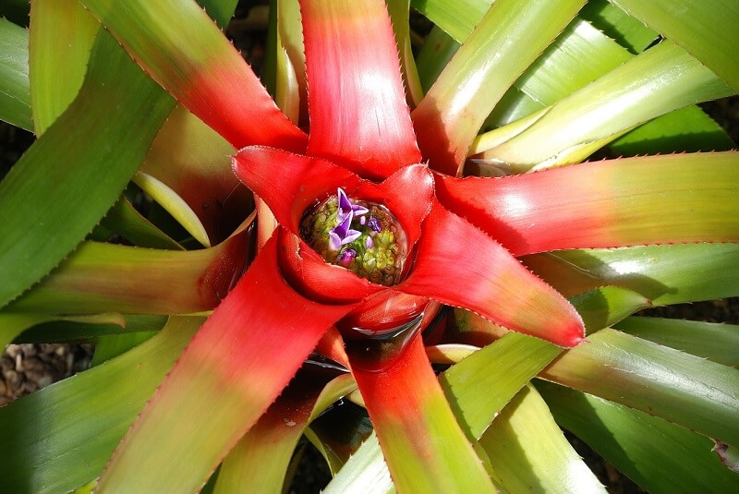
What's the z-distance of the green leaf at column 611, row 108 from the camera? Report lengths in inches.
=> The camera is 21.7 inches from the green leaf at column 611, row 108.
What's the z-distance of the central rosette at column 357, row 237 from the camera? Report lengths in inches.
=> The camera is 18.5 inches from the central rosette at column 357, row 237.
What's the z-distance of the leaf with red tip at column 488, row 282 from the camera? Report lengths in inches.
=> The camera is 17.8 inches from the leaf with red tip at column 488, row 282.
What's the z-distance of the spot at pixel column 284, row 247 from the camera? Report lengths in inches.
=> The camera is 18.8 inches from the spot at pixel column 284, row 247.
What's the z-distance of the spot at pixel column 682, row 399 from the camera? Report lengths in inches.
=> The camera is 20.0 inches from the spot at pixel column 682, row 399.
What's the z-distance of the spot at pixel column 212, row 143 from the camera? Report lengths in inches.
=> The camera is 21.4 inches from the spot at pixel column 212, row 143.
